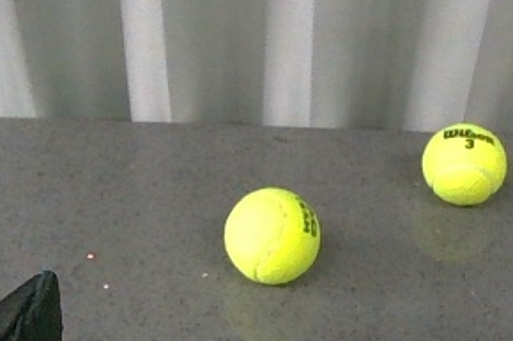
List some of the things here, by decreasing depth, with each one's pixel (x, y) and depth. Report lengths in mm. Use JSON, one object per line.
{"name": "yellow tennis ball", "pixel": [464, 163], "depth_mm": 589}
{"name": "yellow tennis ball", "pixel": [271, 235], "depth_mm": 476}

